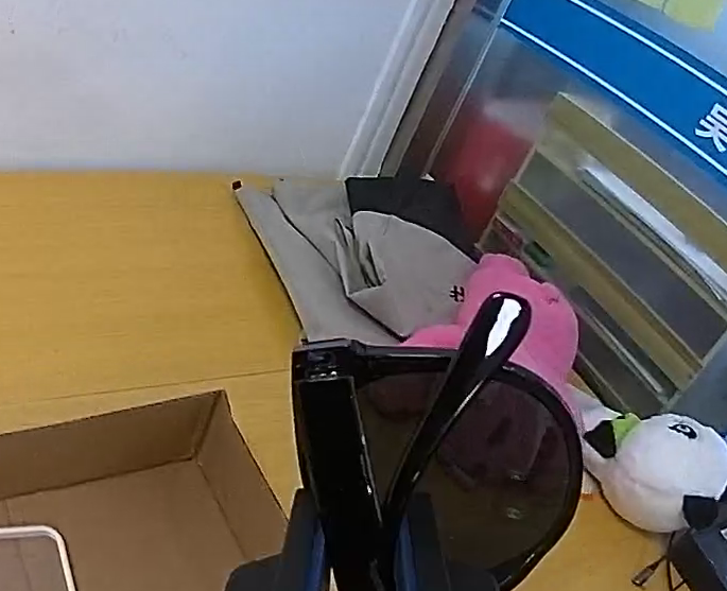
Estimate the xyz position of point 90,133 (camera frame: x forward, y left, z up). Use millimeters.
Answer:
(796, 362, 220)

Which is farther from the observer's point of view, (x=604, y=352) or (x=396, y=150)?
(x=396, y=150)

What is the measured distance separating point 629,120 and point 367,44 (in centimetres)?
40.0

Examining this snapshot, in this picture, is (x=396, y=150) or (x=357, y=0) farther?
(x=396, y=150)

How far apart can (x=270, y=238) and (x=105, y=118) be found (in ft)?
0.916

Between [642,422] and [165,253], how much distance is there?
1.898ft

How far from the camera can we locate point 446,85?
3.340ft

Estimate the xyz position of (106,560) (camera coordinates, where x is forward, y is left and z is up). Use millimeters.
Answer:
(416, 186, -190)

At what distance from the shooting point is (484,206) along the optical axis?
3.408 feet

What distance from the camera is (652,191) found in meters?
0.793

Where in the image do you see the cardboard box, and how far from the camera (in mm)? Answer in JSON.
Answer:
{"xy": [144, 450], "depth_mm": 476}

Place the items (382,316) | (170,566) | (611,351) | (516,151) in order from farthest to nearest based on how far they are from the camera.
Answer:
(516,151) → (611,351) → (382,316) → (170,566)

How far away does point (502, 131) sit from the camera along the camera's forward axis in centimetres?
99.7

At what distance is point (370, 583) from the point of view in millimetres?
103

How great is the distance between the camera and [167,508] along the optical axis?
0.475 m

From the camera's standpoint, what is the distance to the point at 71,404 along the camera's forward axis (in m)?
0.523

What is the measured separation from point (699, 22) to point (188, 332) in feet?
2.383

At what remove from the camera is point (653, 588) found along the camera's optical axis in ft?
1.957
